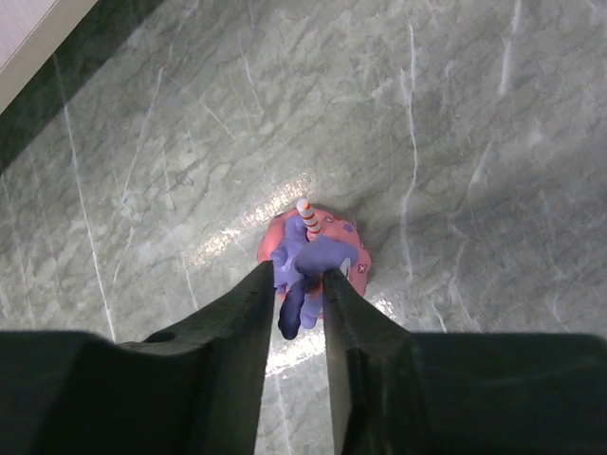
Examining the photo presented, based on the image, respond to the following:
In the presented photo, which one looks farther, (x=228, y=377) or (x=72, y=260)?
(x=72, y=260)

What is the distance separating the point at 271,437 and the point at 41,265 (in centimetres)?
21.5

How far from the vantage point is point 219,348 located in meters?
0.069

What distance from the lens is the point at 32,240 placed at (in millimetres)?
283

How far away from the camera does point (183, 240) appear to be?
0.243m

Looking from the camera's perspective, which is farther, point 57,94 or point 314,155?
point 57,94

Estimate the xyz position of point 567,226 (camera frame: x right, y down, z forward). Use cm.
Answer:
(12.4, 0.0, 17.8)

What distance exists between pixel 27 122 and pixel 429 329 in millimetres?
311

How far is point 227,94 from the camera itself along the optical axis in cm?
22.1

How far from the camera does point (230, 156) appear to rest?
226mm

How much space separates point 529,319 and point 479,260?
1.53 inches

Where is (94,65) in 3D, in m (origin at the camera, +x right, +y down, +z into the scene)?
(-0.145, -0.107, 0.247)

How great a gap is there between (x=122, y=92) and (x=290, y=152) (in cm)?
12.4

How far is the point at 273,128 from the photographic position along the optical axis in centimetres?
21.6

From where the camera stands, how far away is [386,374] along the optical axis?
0.127ft

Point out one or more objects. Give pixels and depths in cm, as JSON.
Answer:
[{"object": "pink-based toy", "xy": [318, 251], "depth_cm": 14.6}]

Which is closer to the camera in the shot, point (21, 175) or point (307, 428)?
point (307, 428)

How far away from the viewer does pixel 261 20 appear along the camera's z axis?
21.0 cm
